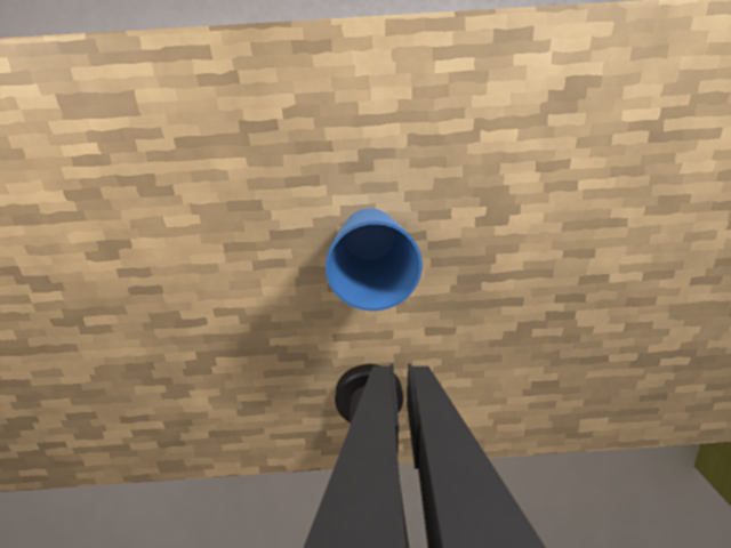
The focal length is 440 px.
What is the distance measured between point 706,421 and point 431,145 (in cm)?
56.8

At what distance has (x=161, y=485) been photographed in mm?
1499

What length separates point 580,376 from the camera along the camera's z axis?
1.918ft

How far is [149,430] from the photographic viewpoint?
0.59m

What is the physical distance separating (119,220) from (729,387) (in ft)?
2.67

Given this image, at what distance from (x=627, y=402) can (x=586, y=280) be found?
8.26 inches

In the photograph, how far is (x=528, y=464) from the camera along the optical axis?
1519 mm

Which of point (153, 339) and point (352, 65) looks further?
point (153, 339)

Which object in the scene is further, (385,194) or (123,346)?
(123,346)

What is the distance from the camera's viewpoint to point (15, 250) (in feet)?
1.61

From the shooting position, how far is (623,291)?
53.7 centimetres

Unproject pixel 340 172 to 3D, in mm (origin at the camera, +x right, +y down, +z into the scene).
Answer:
(-26, -109, 469)

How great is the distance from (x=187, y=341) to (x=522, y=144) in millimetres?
455

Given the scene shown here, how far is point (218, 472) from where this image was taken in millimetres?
628

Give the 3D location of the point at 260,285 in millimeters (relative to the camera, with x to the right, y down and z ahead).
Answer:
(-124, 14, 517)

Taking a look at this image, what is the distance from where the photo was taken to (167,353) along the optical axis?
549 millimetres
